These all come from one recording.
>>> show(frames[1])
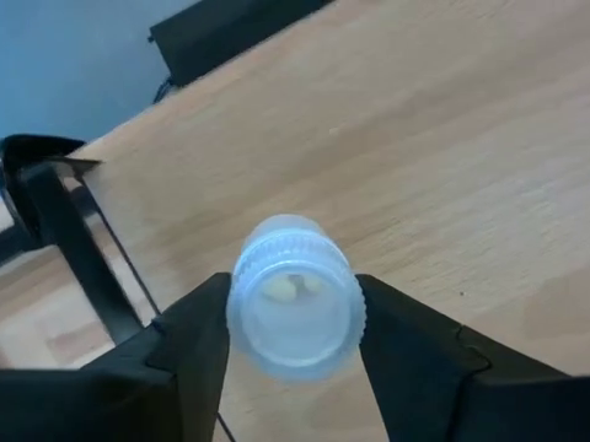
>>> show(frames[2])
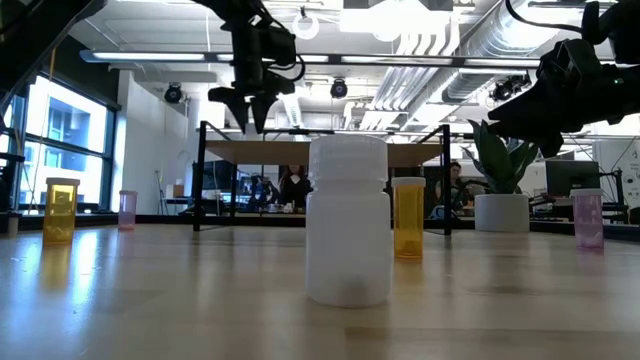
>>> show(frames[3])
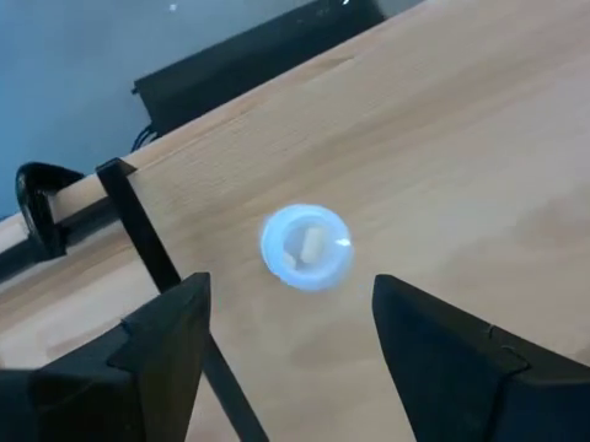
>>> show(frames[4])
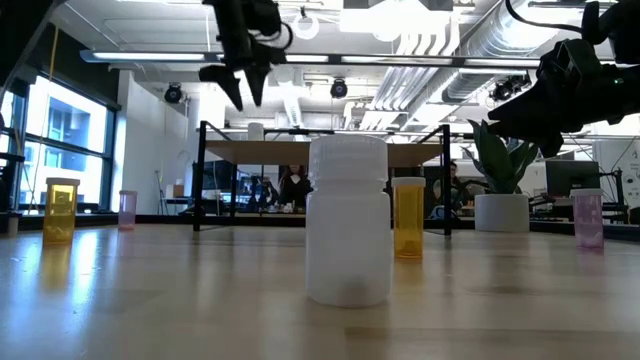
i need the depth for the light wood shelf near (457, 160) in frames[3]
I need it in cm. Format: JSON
{"result_cm": 21.9}
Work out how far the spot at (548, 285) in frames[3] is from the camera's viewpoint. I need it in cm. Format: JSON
{"result_cm": 22.4}
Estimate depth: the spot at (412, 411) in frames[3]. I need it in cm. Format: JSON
{"result_cm": 8.8}
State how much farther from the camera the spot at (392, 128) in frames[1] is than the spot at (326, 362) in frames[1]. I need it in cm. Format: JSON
{"result_cm": 5.2}
